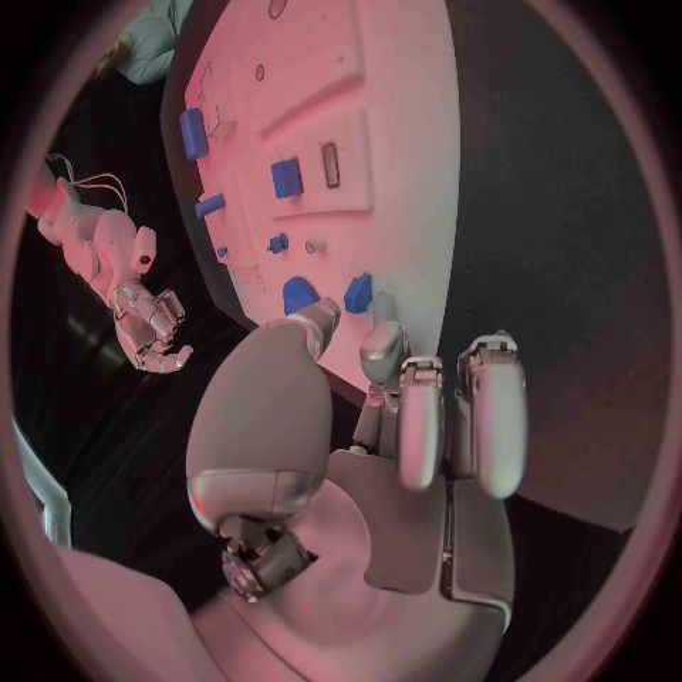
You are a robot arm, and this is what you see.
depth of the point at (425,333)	14.6 centimeters
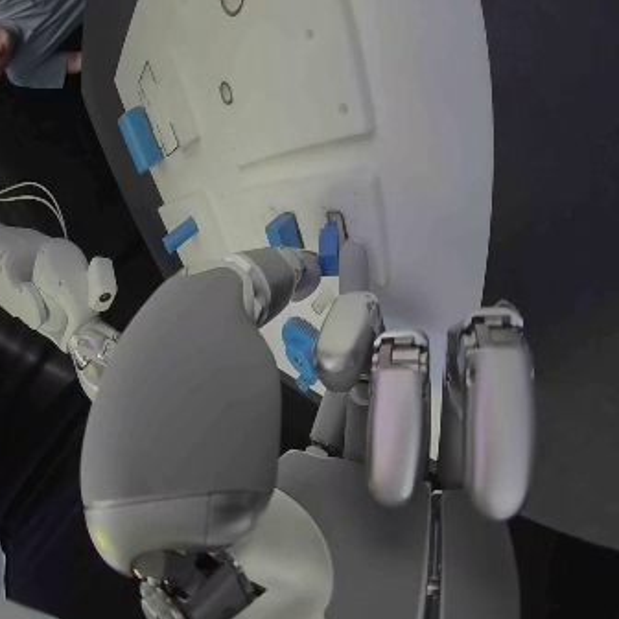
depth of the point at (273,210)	16.5 centimeters
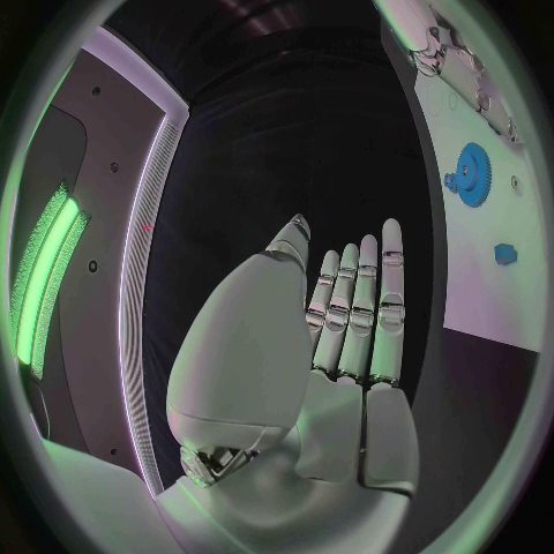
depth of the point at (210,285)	75.6 centimeters
